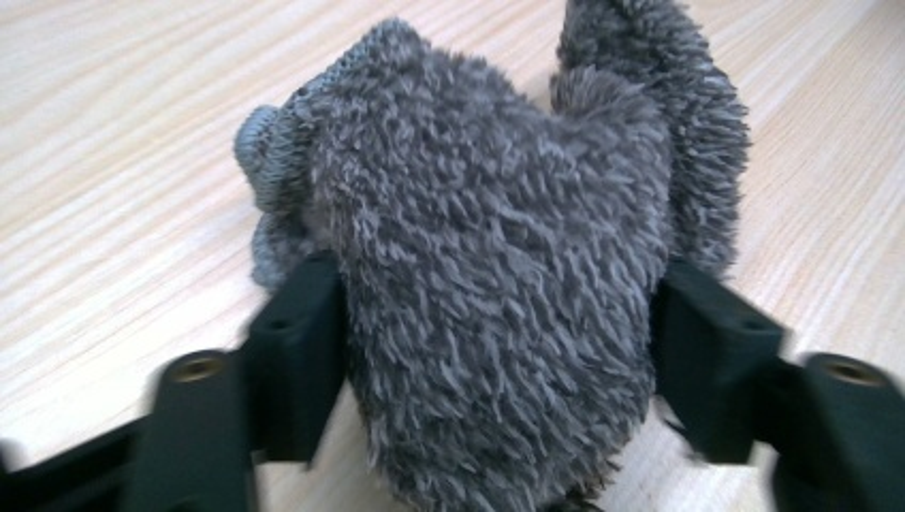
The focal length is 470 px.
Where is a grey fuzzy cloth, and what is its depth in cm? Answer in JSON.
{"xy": [500, 214], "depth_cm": 7.5}
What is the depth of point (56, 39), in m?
0.174
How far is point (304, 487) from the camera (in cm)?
11.0
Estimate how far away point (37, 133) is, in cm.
15.3
